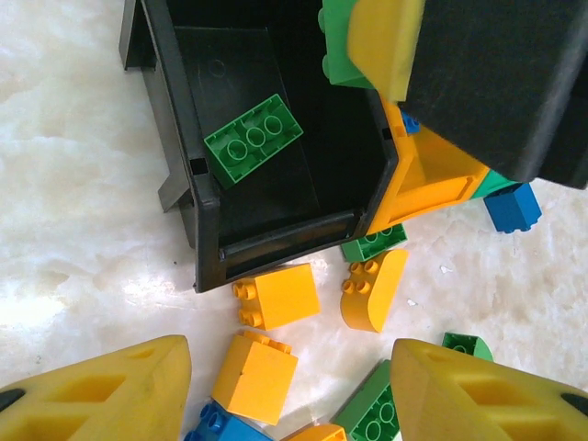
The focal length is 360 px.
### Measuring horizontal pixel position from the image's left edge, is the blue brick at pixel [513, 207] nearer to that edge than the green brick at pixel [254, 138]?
No.

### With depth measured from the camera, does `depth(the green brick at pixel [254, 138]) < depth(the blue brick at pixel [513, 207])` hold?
Yes.

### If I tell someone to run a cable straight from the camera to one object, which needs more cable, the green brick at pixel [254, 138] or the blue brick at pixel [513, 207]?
The blue brick.

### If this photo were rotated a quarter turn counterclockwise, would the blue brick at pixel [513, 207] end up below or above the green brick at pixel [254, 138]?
Above.

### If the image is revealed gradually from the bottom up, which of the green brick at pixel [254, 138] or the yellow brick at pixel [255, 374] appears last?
The green brick.

